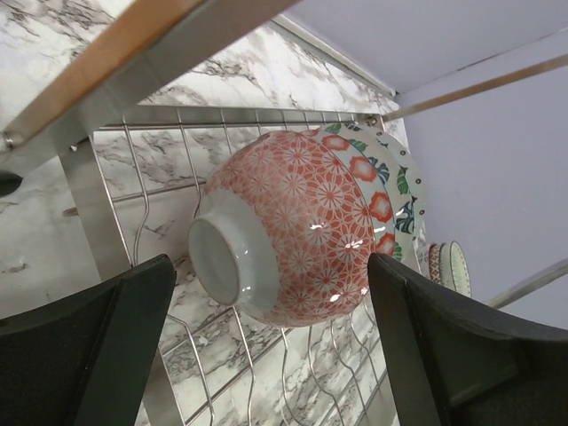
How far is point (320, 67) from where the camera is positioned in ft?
1.612

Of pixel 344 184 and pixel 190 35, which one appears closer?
pixel 190 35

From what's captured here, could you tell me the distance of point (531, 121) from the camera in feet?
2.236

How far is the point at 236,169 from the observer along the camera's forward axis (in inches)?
6.80

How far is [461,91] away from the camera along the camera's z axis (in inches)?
14.95

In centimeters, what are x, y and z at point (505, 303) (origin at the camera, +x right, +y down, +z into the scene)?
(25.3, 9.9, 40.0)

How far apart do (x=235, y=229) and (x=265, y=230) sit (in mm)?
14

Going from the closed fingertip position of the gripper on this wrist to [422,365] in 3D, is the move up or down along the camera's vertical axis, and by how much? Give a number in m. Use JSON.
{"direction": "down", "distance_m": 0.022}

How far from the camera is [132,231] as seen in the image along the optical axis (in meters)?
0.224

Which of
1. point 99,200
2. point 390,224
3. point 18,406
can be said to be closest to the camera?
point 18,406

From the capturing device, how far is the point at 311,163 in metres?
0.167

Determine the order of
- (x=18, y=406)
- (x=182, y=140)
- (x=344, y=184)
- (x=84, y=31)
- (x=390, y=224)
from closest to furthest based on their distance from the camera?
(x=18, y=406)
(x=344, y=184)
(x=390, y=224)
(x=84, y=31)
(x=182, y=140)

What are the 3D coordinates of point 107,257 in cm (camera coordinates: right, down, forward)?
(-7.7, 1.7, 14.9)

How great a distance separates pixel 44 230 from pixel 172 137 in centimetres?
11.2

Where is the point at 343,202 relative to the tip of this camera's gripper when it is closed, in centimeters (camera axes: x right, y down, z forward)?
(3.4, -2.5, 1.3)

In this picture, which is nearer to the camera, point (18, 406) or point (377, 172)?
point (18, 406)

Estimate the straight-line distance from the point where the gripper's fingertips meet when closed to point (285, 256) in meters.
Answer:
0.009

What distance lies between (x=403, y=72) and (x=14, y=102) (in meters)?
0.689

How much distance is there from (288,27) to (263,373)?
400mm

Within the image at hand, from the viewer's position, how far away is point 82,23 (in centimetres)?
22.1

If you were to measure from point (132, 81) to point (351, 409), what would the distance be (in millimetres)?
417

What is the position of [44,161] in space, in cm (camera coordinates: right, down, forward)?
(-10.2, -2.4, 14.5)

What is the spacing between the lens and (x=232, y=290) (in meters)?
0.166

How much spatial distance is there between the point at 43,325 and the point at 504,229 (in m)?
0.819

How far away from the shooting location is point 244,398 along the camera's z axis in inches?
10.83

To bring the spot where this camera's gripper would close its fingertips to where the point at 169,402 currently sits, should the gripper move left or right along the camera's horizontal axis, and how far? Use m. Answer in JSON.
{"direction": "left", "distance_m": 0.043}

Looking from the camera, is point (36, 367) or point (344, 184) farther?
point (344, 184)
